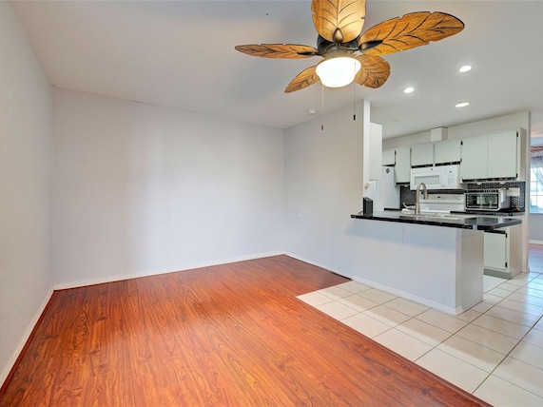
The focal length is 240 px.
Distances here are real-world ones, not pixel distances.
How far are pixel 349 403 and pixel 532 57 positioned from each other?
3.28 metres

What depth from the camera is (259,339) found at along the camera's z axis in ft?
6.81

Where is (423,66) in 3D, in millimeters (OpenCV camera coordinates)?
(1514, -1365, 2419)

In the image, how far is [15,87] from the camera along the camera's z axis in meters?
1.89

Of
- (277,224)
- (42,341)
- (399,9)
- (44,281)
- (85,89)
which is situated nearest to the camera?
(399,9)

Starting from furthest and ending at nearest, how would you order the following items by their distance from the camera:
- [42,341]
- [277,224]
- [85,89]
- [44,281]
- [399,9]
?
[277,224]
[85,89]
[44,281]
[42,341]
[399,9]

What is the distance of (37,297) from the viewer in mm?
2381

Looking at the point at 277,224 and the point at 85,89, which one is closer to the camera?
the point at 85,89

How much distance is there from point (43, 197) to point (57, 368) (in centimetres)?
178

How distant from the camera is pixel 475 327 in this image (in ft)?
7.26

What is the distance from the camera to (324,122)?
3.98m

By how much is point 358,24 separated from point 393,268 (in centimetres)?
261

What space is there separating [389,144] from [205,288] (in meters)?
5.03

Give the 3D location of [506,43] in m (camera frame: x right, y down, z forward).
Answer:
(1.96, -1.34, 2.03)

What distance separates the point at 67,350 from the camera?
6.34 feet

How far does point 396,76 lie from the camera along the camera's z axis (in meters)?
2.64

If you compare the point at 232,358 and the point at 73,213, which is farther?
the point at 73,213

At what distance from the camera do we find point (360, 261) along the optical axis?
3.40m

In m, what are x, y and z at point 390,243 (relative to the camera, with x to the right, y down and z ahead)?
(1.49, 0.51, 3.04)

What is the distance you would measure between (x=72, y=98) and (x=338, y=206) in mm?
3892

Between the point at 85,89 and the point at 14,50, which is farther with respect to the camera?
the point at 85,89

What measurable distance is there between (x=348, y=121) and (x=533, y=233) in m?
6.54

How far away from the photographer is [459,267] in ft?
8.01
